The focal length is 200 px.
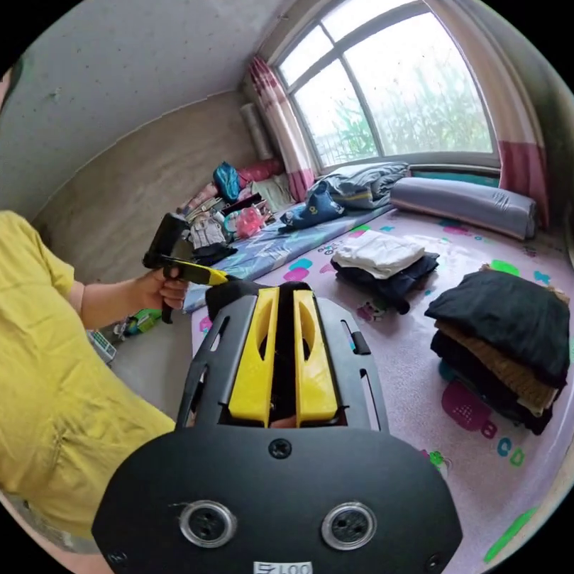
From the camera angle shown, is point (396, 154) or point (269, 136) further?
point (269, 136)

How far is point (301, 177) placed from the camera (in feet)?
8.38

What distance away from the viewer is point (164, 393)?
1668 millimetres

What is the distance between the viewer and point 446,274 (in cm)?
68.0

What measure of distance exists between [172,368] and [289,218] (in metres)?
2.05

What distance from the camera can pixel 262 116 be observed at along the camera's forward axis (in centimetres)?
259.0

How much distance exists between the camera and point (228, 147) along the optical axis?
2.84 m

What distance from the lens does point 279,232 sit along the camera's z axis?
5.464 ft

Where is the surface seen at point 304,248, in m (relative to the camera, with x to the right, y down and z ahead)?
(0.110, -0.247, 1.274)

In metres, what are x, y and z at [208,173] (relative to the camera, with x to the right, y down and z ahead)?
(-1.290, -1.920, 2.903)

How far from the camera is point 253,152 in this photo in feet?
9.88

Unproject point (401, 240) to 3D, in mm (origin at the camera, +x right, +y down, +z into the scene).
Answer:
(463, -188, 727)

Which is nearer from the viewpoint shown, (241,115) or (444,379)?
(444,379)

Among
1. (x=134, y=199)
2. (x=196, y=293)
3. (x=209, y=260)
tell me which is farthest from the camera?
(x=134, y=199)

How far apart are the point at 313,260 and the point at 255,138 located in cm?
294.5

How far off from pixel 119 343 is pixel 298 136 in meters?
4.81

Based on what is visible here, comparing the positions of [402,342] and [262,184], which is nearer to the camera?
[402,342]

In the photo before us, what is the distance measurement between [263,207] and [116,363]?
3.46 metres

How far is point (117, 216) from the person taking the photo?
2568 millimetres

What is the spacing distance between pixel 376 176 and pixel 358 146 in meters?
1.00

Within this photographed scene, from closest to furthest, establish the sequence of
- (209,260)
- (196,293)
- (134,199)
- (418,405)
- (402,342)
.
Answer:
(418,405), (402,342), (196,293), (209,260), (134,199)

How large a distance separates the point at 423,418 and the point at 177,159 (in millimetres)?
3968

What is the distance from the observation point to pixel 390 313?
0.66m
